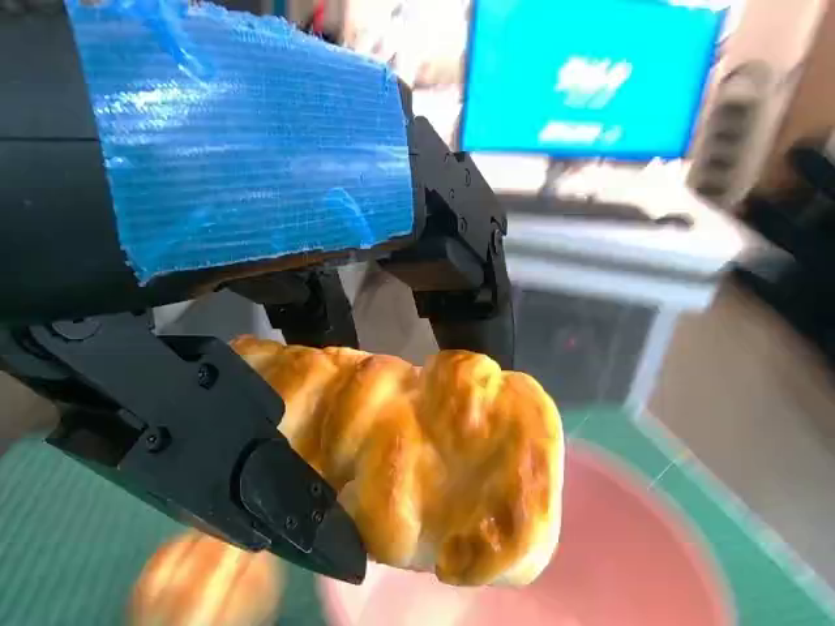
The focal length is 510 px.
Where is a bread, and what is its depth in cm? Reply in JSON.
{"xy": [198, 581], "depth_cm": 27.2}
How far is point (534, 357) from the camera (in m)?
1.50
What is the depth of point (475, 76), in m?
1.09
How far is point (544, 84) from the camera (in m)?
1.13
